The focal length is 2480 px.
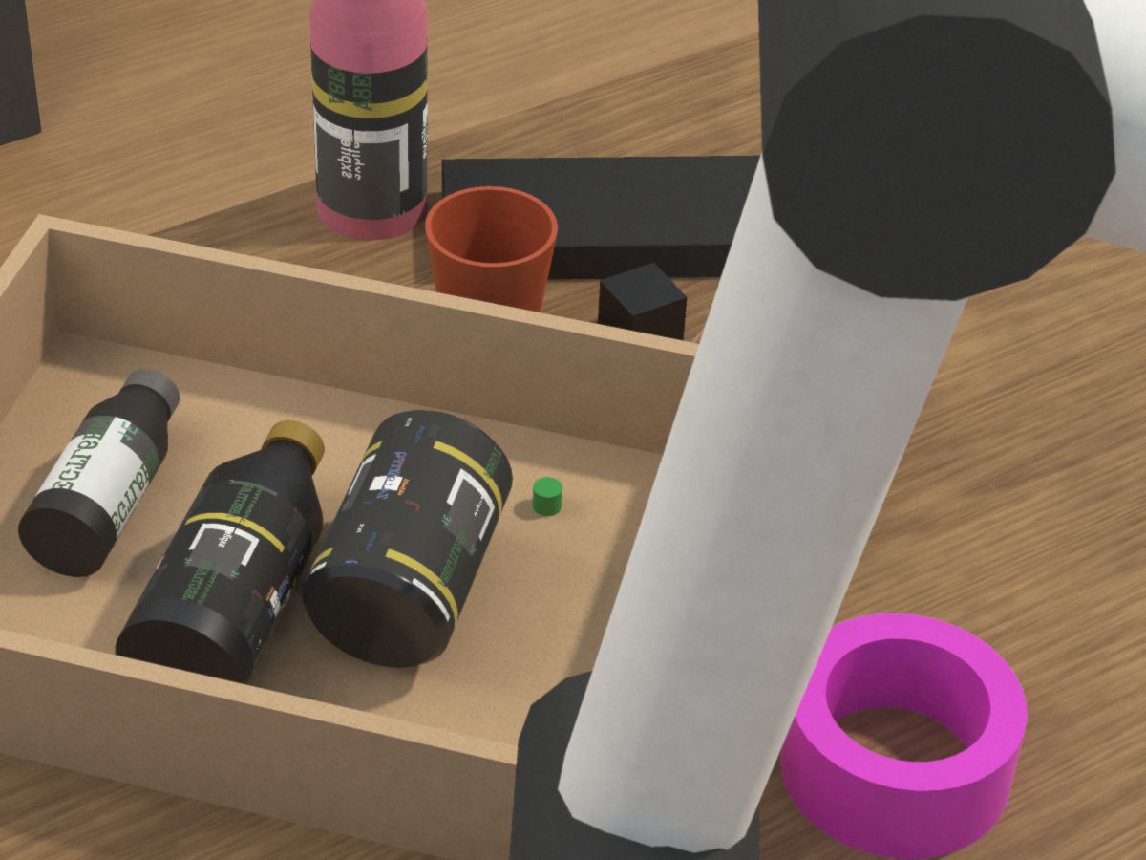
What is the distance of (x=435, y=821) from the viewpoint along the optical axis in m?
1.107

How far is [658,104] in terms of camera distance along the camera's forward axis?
157.7 cm

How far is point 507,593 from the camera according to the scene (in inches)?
48.99

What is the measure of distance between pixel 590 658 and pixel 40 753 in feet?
0.872

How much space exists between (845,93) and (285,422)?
667 millimetres

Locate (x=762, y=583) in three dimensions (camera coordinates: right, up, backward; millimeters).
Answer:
(60, -48, -782)

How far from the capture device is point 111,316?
1366 millimetres

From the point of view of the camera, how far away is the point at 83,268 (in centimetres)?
134.8

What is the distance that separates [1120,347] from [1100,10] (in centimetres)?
76.1

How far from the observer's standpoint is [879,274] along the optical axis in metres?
0.679

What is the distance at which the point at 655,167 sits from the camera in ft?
4.865

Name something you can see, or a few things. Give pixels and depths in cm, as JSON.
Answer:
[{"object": "cup", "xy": [492, 239], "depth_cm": 138.4}, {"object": "bottle", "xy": [232, 562], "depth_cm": 116.8}]

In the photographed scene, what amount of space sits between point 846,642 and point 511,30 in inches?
68.24

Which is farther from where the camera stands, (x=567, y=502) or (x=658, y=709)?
(x=567, y=502)

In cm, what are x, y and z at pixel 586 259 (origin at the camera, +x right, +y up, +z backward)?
(0.8, 9.8, -143.0)

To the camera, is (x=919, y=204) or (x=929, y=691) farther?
(x=929, y=691)

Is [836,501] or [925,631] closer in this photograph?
[836,501]

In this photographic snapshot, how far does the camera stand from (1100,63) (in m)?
0.654
